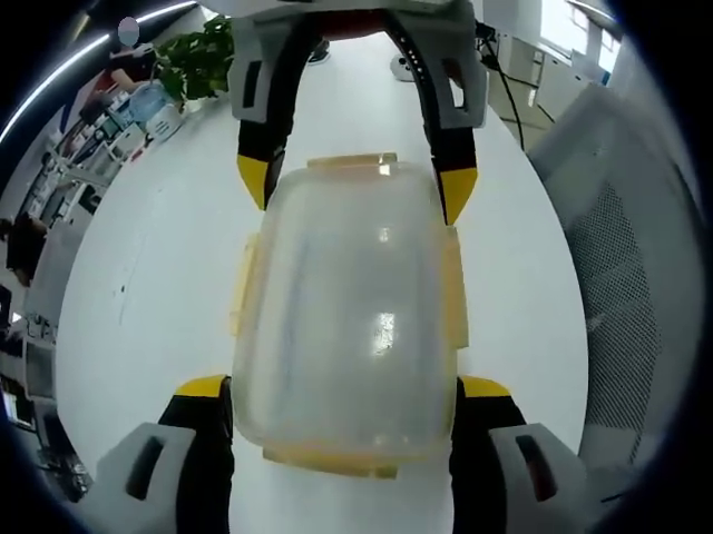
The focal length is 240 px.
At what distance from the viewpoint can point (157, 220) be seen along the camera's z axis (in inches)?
11.15

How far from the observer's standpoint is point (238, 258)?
8.55 inches

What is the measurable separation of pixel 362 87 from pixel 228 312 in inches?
16.82

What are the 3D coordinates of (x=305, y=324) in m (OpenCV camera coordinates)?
(-0.029, 0.035, 0.147)

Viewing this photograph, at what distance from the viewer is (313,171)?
180 mm

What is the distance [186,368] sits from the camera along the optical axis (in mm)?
177

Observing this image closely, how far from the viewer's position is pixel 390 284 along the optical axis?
152 millimetres

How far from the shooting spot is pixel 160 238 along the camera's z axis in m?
0.26

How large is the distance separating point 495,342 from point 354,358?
0.359 ft

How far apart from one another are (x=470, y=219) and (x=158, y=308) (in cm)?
35.7

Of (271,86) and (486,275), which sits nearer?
(271,86)

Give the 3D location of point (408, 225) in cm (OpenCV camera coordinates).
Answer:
(4.1, -3.2, 16.5)

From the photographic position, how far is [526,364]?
13.7 cm

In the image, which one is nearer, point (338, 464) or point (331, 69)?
point (338, 464)

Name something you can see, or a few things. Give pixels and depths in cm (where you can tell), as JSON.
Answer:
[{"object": "yellow latches", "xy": [450, 290]}, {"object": "leafy plant", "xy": [196, 61]}, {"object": "white table", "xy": [156, 278], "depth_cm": 23.1}, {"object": "clear food container", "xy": [345, 323]}]

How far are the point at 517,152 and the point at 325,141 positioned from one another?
259 millimetres

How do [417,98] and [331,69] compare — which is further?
[331,69]

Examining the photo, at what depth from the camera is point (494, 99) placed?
1.59 m
